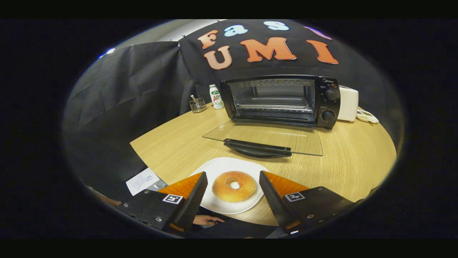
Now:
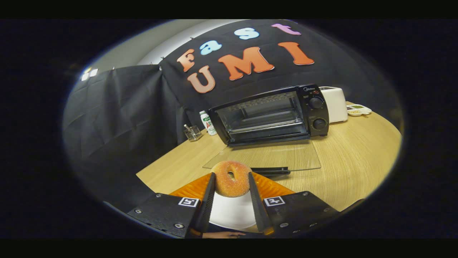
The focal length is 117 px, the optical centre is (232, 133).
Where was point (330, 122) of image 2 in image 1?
[338, 118]
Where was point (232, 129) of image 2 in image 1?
[240, 103]
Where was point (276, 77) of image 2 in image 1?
[295, 67]
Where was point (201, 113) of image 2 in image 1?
[211, 86]
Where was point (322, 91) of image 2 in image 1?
[340, 87]
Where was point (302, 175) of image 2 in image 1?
[301, 161]
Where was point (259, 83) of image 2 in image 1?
[277, 69]
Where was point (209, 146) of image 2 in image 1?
[211, 119]
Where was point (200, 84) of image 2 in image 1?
[216, 61]
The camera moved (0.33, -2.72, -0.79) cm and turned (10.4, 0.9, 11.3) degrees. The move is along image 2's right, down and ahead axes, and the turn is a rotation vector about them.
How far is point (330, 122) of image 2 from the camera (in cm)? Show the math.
In image 1: (338, 118)
Lens distortion: too large to triangulate
Depth by eye ≈ 31.2 cm
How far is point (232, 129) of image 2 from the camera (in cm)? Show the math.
In image 1: (240, 103)
Lens distortion: too large to triangulate
Depth by eye ≈ 42.2 cm
